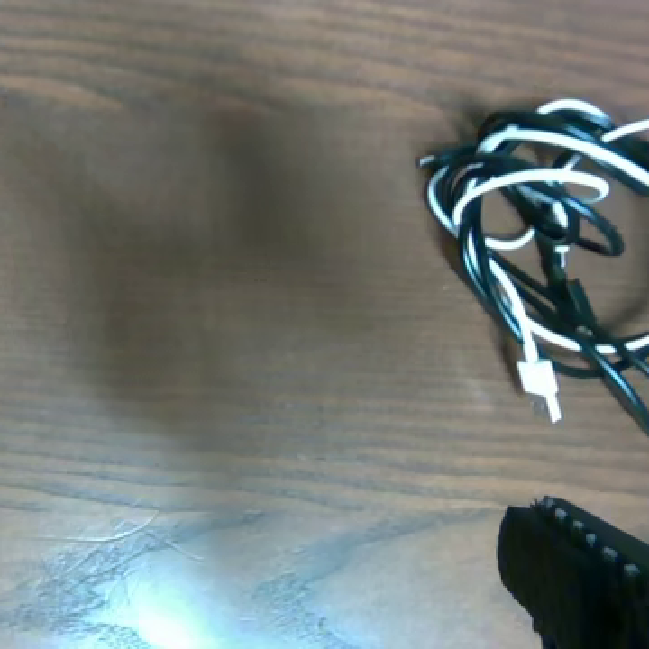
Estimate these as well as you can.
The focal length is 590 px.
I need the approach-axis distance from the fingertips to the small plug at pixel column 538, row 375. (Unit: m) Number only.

0.128

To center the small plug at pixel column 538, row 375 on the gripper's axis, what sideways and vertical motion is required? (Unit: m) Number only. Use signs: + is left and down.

[-0.117, 0.047]

